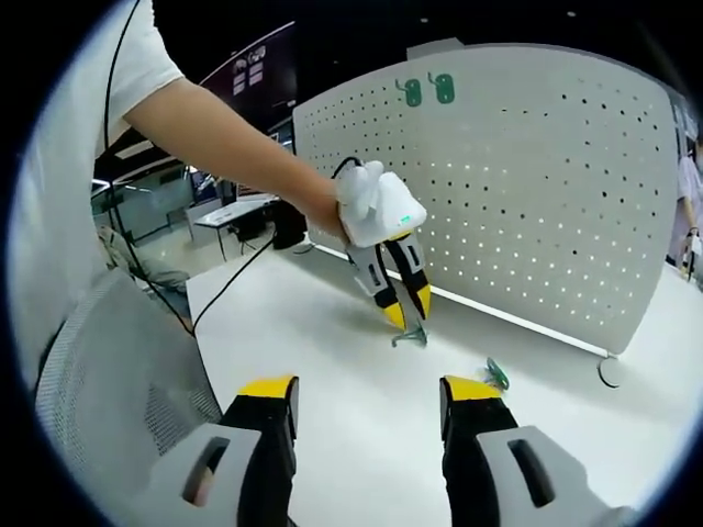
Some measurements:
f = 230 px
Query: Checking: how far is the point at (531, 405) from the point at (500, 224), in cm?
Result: 21.9 centimetres
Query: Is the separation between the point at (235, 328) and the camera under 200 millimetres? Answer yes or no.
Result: no
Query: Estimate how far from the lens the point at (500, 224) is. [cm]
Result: 25.4 centimetres
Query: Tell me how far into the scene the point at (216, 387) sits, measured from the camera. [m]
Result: 0.219 metres
